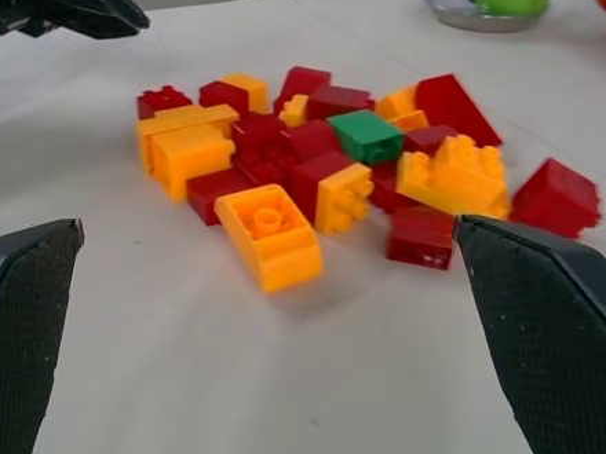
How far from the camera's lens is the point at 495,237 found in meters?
0.095

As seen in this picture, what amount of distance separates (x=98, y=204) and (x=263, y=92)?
0.142m

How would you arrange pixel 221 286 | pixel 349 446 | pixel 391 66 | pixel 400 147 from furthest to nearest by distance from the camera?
pixel 391 66, pixel 400 147, pixel 221 286, pixel 349 446

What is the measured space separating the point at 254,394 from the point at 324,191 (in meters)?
0.106

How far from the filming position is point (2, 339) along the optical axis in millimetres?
66

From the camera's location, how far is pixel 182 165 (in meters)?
0.290

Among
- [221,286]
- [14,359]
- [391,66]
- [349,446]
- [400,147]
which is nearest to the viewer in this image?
[14,359]

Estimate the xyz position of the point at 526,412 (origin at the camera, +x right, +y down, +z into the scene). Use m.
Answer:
(0.033, 0.027, 0.085)

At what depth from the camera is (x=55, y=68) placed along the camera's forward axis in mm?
460

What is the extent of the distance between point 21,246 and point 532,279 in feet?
0.246

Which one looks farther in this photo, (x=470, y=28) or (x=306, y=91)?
(x=470, y=28)

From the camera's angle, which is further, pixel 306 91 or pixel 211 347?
pixel 306 91

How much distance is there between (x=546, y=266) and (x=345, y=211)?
0.202 m

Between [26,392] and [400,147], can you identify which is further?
[400,147]

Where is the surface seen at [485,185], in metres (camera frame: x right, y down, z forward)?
(0.090, -0.022, 0.282)

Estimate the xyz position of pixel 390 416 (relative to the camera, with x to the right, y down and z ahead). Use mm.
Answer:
(31, 68, 203)

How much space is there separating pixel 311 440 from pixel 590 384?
13.6cm

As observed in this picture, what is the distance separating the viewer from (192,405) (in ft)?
0.662

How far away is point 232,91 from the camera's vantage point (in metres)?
0.356

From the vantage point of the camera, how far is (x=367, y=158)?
31.5 centimetres

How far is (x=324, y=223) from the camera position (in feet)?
0.918

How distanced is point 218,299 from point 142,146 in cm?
11.8

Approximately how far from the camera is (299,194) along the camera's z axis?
0.284m
